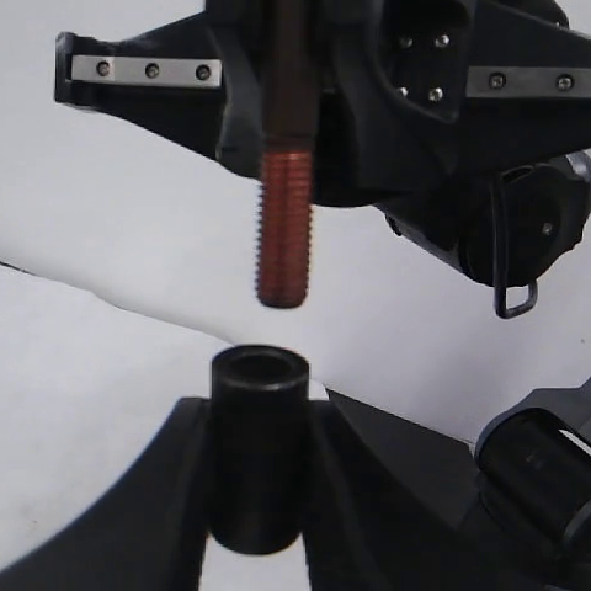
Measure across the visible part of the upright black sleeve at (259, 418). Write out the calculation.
True size ≈ 3.5 cm
Endpoints: (259, 345), (259, 554)
Apparent size = 554 − 345 = 209 px
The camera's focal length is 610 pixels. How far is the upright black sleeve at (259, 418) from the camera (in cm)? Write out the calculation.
Depth = focal length × true size ÷ apparent size = 610 × 3.5 ÷ 209 = 10.2 cm
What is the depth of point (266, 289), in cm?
10.5
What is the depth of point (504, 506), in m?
0.428
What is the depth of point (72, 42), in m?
0.173
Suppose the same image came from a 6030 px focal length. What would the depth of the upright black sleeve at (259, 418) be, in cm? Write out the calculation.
Depth = focal length × true size ÷ apparent size = 6030 × 3.5 ÷ 209 = 101.0 cm
